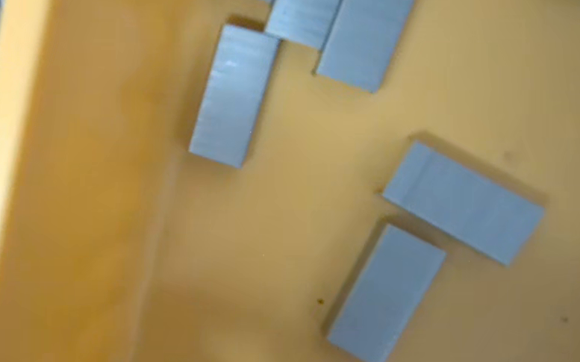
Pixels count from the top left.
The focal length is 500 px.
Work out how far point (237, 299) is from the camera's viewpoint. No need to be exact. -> Point (237, 299) sits about 120 mm away.
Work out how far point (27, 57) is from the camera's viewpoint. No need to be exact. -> Point (27, 57) sits about 54 mm away.
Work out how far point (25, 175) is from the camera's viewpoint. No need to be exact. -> Point (25, 175) sits about 58 mm away.
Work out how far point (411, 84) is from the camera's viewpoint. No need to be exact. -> Point (411, 84) sits about 118 mm away.
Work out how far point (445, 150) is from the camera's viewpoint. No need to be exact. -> Point (445, 150) sits about 121 mm away.
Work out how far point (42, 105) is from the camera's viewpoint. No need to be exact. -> Point (42, 105) sits about 58 mm away.
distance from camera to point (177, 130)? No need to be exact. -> Its depth is about 112 mm.
